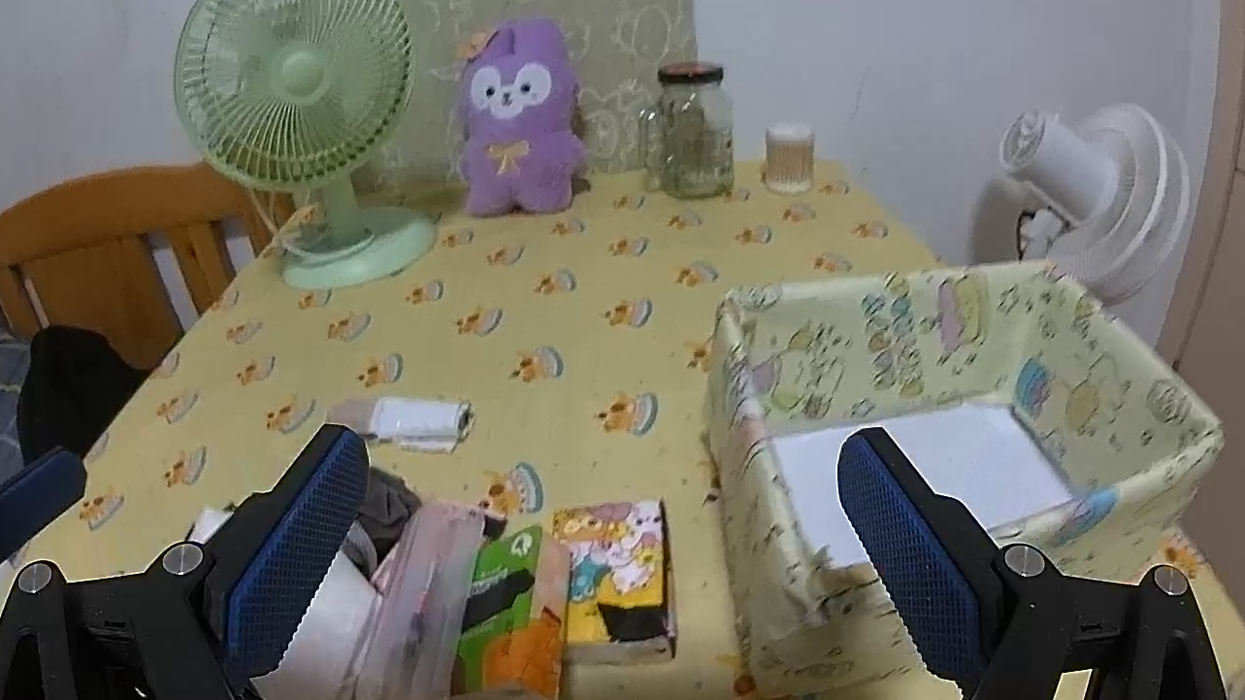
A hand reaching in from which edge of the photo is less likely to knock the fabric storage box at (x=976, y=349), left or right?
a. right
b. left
b. left
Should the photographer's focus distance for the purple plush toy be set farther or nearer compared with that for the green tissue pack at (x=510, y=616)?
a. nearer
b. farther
b. farther
